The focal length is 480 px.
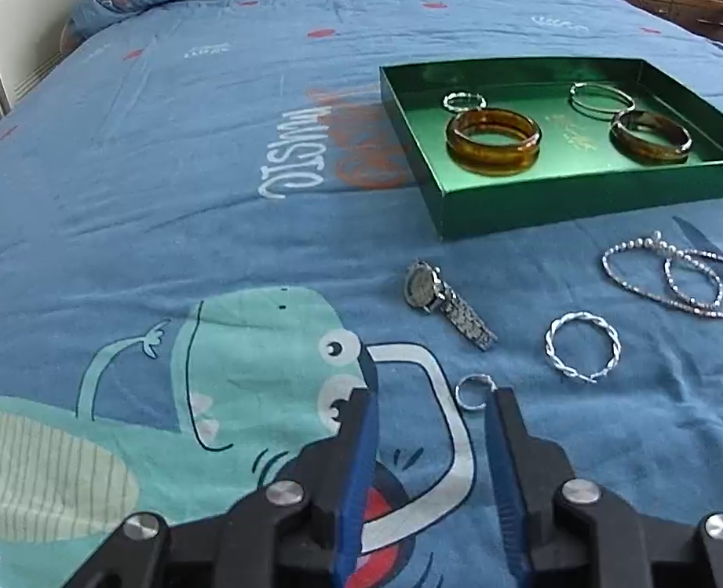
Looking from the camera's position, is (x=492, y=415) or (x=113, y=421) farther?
(x=113, y=421)

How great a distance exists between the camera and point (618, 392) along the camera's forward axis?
0.209 meters

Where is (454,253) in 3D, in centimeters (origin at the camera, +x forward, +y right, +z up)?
(28.1, 5.5, 2.4)

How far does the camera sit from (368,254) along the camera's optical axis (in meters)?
0.290

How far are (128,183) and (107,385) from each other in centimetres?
21.5

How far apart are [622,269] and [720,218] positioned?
111mm

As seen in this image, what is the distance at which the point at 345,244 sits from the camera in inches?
11.70

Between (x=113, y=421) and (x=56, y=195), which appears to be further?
(x=56, y=195)

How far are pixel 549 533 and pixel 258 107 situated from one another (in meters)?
0.470

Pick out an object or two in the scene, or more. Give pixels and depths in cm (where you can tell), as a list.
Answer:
- twisted silver bangle [583,347]
- beaded silver necklace [678,273]
- green tray [596,205]: 28.2 cm
- watch [445,294]: 26.2 cm
- small silver ring [472,394]

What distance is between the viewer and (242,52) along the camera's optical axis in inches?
24.38

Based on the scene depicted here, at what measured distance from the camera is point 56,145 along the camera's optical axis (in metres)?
0.501

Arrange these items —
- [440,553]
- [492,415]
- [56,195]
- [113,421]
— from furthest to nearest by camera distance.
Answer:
[56,195], [113,421], [440,553], [492,415]

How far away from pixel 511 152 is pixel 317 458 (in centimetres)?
29.4

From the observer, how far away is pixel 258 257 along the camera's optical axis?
29.9cm

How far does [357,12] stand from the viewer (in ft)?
2.376

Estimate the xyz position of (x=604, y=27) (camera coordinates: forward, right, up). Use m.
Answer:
(0.639, 0.393, 0.447)

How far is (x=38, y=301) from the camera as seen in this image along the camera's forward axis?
30.1cm
